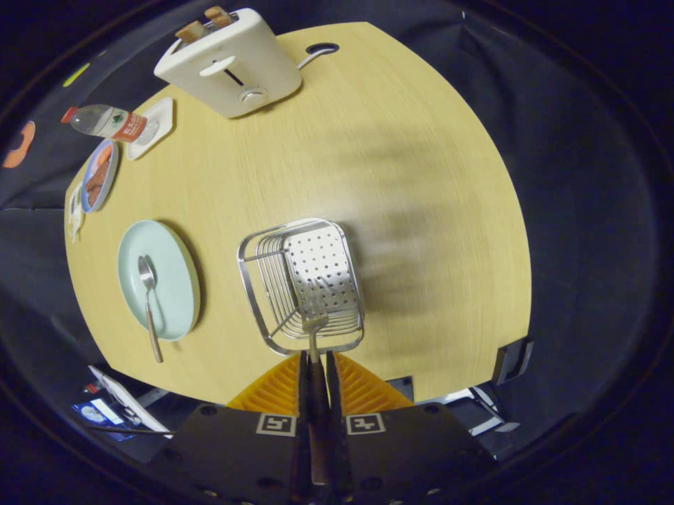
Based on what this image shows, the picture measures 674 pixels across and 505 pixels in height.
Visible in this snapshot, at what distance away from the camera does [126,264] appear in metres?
0.260

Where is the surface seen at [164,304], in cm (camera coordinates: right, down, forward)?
(-26.6, 9.2, 26.7)

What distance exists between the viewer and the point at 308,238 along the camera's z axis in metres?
0.235

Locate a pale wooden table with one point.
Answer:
(411, 175)

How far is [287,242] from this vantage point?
23.8cm

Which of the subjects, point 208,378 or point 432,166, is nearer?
point 432,166

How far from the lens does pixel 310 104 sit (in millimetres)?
229

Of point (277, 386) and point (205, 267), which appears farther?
point (205, 267)

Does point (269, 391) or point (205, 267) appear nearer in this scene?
point (269, 391)

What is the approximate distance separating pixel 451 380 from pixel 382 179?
0.305 metres

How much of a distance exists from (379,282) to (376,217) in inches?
3.12

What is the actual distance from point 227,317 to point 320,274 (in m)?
0.147

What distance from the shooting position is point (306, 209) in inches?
9.54

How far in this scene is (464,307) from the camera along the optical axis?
228 mm

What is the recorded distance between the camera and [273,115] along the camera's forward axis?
23.6 centimetres

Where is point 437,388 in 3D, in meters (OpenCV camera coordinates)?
(0.142, 0.207, 0.228)

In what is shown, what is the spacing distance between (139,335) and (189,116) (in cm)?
49.2

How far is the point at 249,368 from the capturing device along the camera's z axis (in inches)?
10.40
